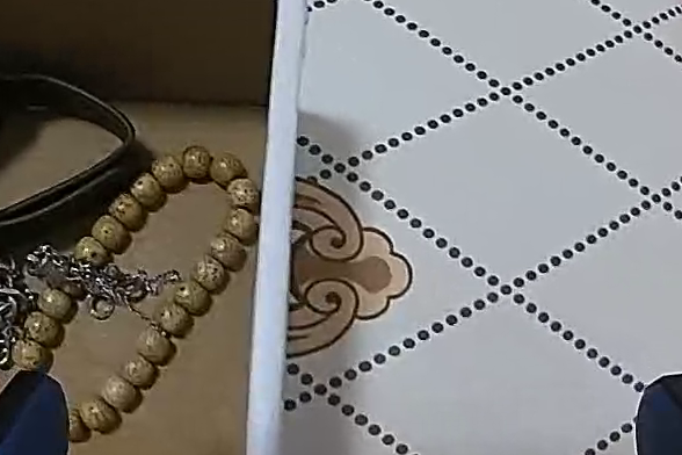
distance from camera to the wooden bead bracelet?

0.186 meters

